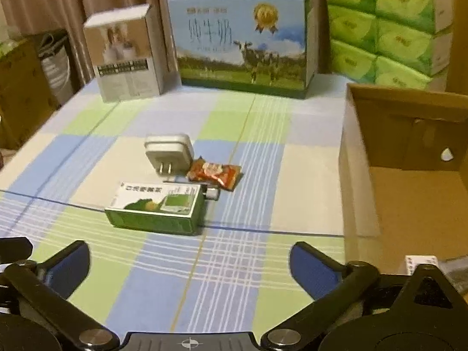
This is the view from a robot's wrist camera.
1. For a 40 millimetres opening, is the white charger plug narrow enough? Write 1 for yes and 0 for no.
0
2. Give me the range from the camera to the red candy wrapper. In millimeters, please. Answer in a sentence.
The distance from the camera to the red candy wrapper is 434 millimetres.
